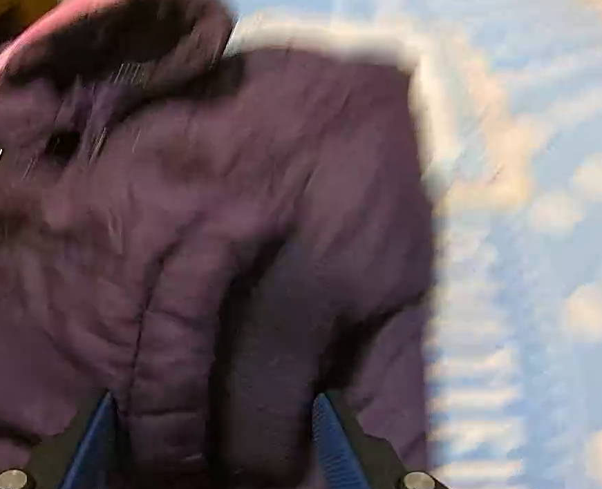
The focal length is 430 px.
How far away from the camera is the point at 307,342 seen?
6.10 inches

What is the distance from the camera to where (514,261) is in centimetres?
21.2

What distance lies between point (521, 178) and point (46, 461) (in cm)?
28.9

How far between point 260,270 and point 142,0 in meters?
0.328

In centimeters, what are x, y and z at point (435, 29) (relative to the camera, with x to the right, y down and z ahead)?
(16.8, -25.2, 43.9)

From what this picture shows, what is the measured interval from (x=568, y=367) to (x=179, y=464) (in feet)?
0.582

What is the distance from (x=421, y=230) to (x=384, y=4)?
1.490 feet

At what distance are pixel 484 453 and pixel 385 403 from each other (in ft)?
0.163

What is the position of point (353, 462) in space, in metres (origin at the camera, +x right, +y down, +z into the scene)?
(0.013, 0.046, 0.083)

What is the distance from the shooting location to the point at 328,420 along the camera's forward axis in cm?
10.3

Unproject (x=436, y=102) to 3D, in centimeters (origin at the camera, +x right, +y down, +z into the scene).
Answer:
(11.2, -11.4, 31.8)

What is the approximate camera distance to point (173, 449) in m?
0.124

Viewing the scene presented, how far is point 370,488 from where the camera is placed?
0.073 metres

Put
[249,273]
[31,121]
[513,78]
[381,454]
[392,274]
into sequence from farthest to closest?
[513,78] > [31,121] > [392,274] > [249,273] > [381,454]

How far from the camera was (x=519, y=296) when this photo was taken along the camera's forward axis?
0.197 metres

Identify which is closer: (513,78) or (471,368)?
(471,368)

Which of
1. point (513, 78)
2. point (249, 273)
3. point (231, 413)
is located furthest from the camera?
point (513, 78)

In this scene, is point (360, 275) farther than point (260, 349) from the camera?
Yes

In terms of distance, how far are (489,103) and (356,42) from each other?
0.166 m

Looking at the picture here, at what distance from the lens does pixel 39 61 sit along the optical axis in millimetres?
340

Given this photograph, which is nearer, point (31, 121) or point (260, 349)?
point (260, 349)

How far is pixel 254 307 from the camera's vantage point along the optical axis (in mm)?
155

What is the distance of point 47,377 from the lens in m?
0.147
